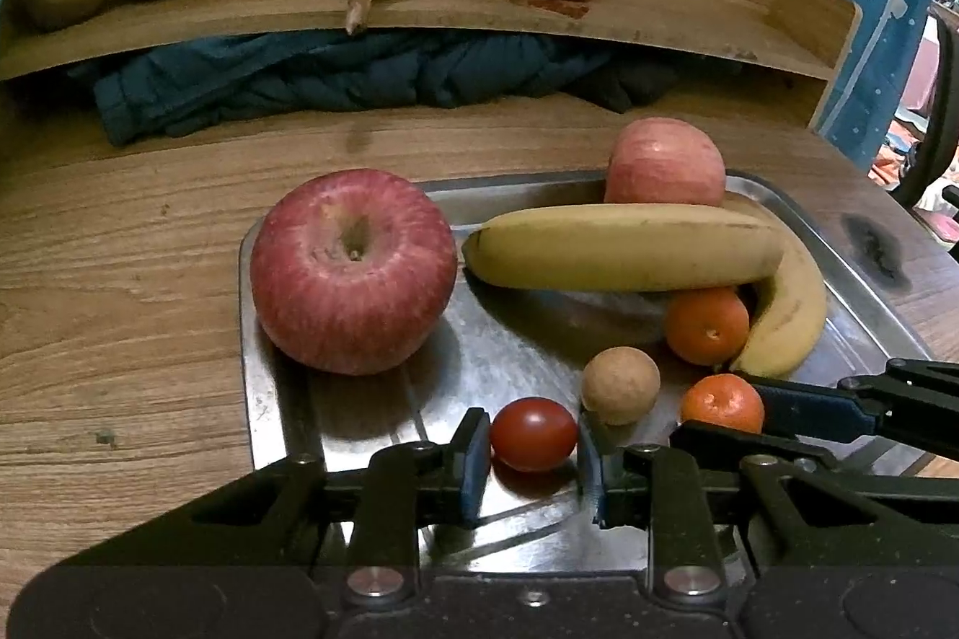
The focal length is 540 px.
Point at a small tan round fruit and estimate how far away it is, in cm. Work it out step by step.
Position in the image: (622, 379)
Edges: (581, 386), (660, 386)
Apparent span = 660 - 581 = 79 px
Real span: about 2.6 cm
Depth = focal length * real span / apparent span = 540 * 2.6 / 79 = 17.8 cm
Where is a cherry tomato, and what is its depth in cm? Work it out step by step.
Position in the image: (534, 431)
Edges: (533, 397), (533, 472)
Apparent span = 472 - 397 = 75 px
Real span: about 2.2 cm
Depth = focal length * real span / apparent span = 540 * 2.2 / 75 = 15.8 cm
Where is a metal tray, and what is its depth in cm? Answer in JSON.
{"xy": [498, 347], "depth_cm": 19.6}
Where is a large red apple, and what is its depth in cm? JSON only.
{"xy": [354, 259], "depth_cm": 15.0}
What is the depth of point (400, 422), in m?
0.17
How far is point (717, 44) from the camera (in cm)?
36.3
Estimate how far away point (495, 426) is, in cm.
15.5
